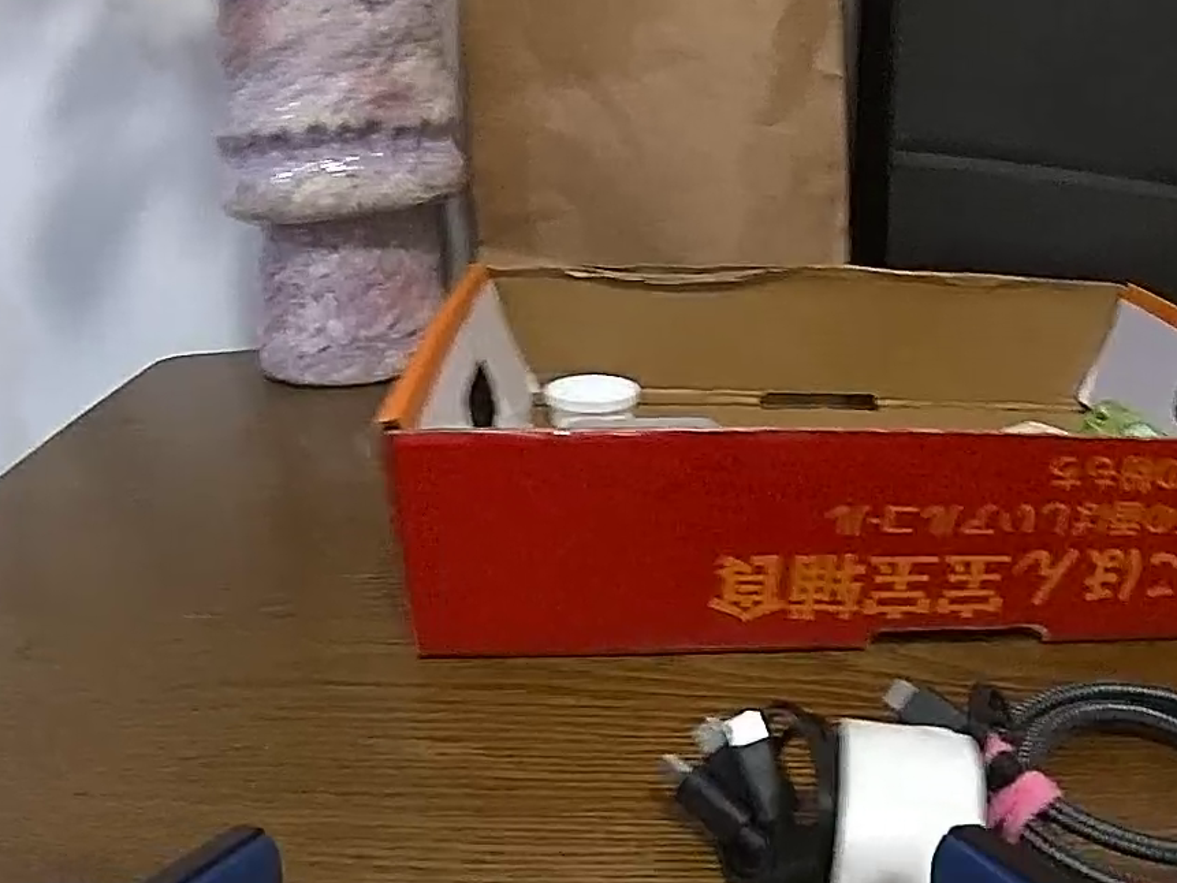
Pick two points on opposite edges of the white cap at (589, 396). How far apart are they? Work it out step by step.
Actual span ≈ 4.4 cm
Edge pixels: (545, 402), (640, 390)
Apparent span = √((640 - 545)² + (402 - 390)²) = 96 px
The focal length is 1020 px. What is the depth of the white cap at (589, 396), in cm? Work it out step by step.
Distance from the camera = focal length · actual span / apparent span = 1020 · 4.4 / 96 = 46.8 cm
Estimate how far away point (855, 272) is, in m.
0.465
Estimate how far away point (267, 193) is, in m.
0.473
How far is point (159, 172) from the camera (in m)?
0.593
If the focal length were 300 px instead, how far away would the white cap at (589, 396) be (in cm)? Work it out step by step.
Distance from the camera = focal length · actual span / apparent span = 300 · 4.4 / 96 = 13.8 cm
